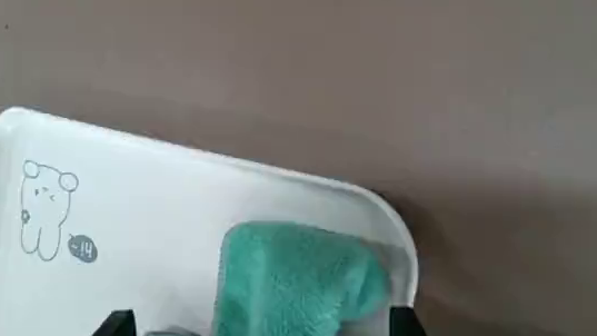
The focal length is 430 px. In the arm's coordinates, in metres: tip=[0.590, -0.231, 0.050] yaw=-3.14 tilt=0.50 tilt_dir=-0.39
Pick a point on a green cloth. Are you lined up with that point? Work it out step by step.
Green cloth: at (292, 280)
Spot straight below the gripper: (282, 302)
Error right in the image ≈ 0.003 m
Error up in the image ≈ 0.008 m
Image right, in the arm's axes = (cos(yaw), sin(yaw)) = (cos(-3.14), sin(-3.14)) = (-1.000, -0.002)
Image up, in the arm's axes = (-sin(yaw), cos(yaw)) = (0.002, -1.000)
Move = error right * image right + error up * image up = 0.003 * (-1.000, -0.002) + 0.008 * (0.002, -1.000) = (-0.003, -0.008) m
Target = tip + move = (0.590, -0.231) + (-0.003, -0.008) = (0.587, -0.239) m
Length of the move = sqrt((-0.003)^2 + (-0.008)^2) = 0.009 m
Lined up (within 0.02 m)? 0.009 < 0.02, so yes
